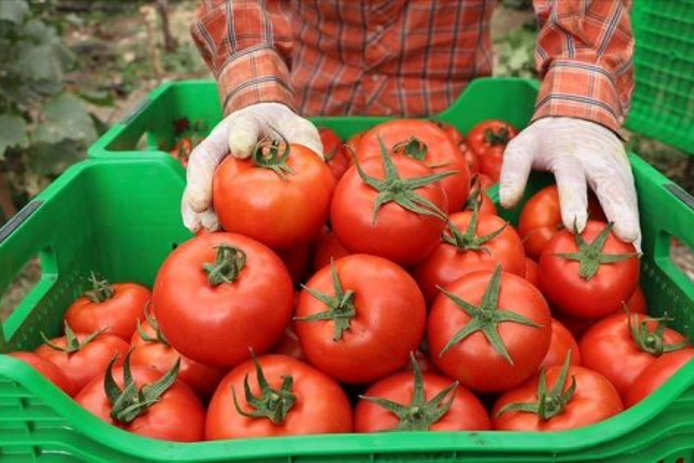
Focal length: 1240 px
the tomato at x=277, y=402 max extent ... 0.08 m
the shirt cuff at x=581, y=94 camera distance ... 0.97 m
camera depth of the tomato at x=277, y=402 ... 0.70 m
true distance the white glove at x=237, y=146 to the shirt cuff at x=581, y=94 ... 0.31 m
